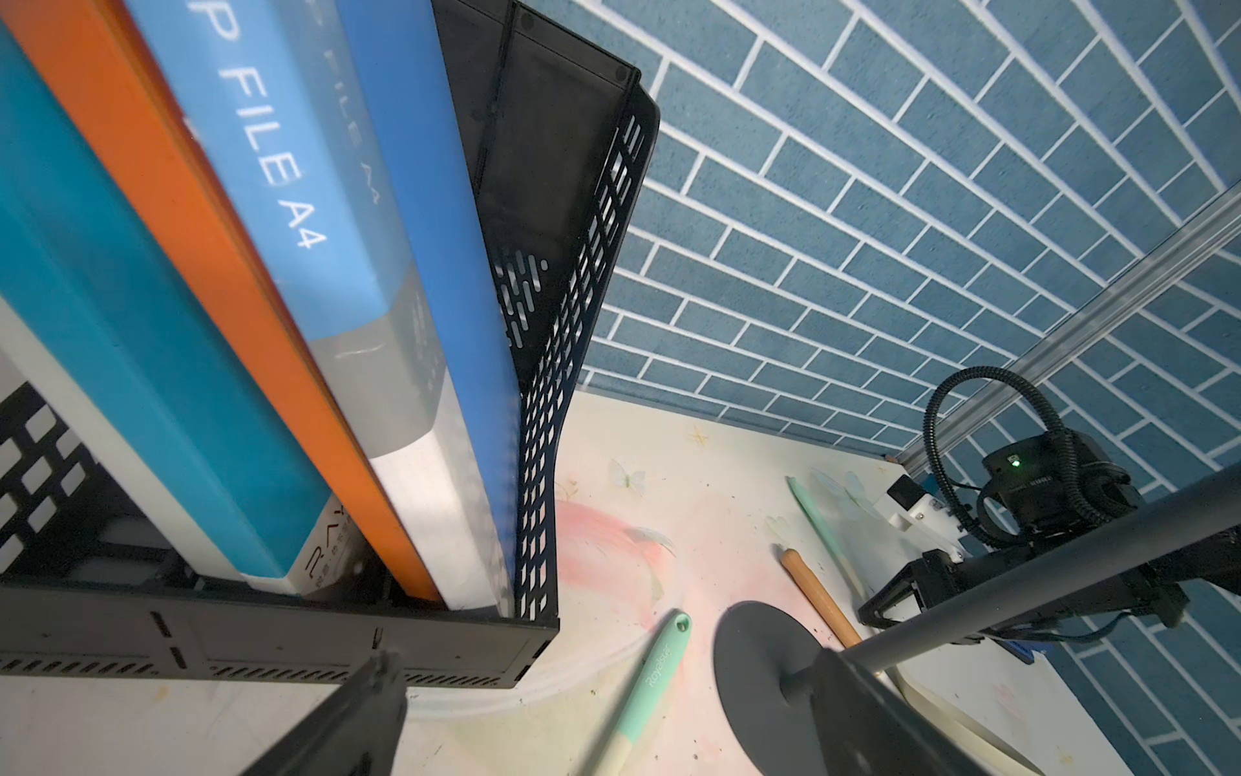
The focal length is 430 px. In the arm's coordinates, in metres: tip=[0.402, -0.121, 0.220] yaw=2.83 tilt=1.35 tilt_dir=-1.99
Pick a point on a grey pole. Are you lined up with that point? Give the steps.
Grey pole: at (1010, 591)
Going straight down, the gripper lands: below the picture
Gap right in the picture ≈ 0.246 m
Gap up in the picture ≈ 0.078 m
Picture right, in the arm's axes = (cos(yaw), sin(yaw)) = (cos(2.83), sin(2.83)) = (-0.952, 0.307)
Picture up, in the arm's axes = (-sin(yaw), cos(yaw)) = (-0.307, -0.952)
Move = gap right * picture right + gap up * picture up = 0.246 * (-0.952, 0.307) + 0.078 * (-0.307, -0.952) = (-0.258, 0.001) m
Goal = tip + move = (0.402, -0.121) + (-0.258, 0.001) = (0.144, -0.120) m
Distance to move = sqrt((-0.258)^2 + 0.001^2) = 0.258 m
Lined up (within 0.02 m)? 0.258 >= 0.02, so no
